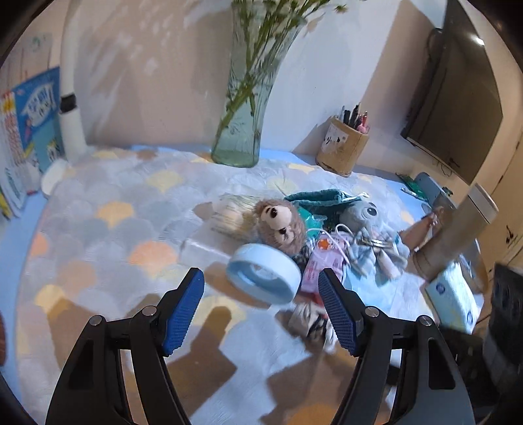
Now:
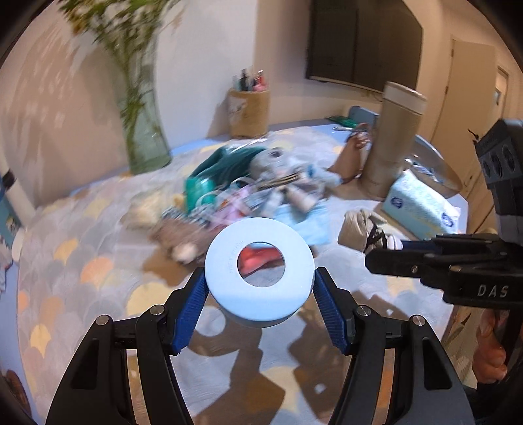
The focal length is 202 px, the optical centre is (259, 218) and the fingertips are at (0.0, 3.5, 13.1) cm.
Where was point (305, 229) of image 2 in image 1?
[380, 294]
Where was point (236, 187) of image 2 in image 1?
[337, 232]
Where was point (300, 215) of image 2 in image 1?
[381, 280]
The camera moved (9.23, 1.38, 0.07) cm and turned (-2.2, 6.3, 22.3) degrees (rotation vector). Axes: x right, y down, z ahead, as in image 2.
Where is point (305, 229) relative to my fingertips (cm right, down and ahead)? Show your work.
Same point in image 1: (380, 294)
Lens distortion: too large to triangulate
Estimated depth ≈ 20.6 cm
Right of the camera = (x - centre x) × depth / focal length = (305 - 259) × 20.6 / 202 = 4.7 cm
Down from the camera = (y - centre y) × depth / focal length = (229 - 218) × 20.6 / 202 = 1.1 cm
From the fingertips = (right, down, depth) - fingertips = (4.7, 1.1, 20.6) - (0.0, 3.5, 13.1) = (4.7, -2.4, 7.5) cm
Between the fingers? no
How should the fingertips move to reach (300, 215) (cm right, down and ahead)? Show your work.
Same point in image 1: (381, 280)
Lens distortion: too large to triangulate
Estimated depth ≈ 21.2 cm
Right of the camera = (x - centre x) × depth / focal length = (300 - 259) × 21.2 / 202 = 4.3 cm
Down from the camera = (y - centre y) × depth / focal length = (215 - 218) × 21.2 / 202 = -0.3 cm
From the fingertips = (right, down, depth) - fingertips = (4.3, -0.3, 21.2) - (0.0, 3.5, 13.1) = (4.3, -3.8, 8.1) cm
Between the fingers? no
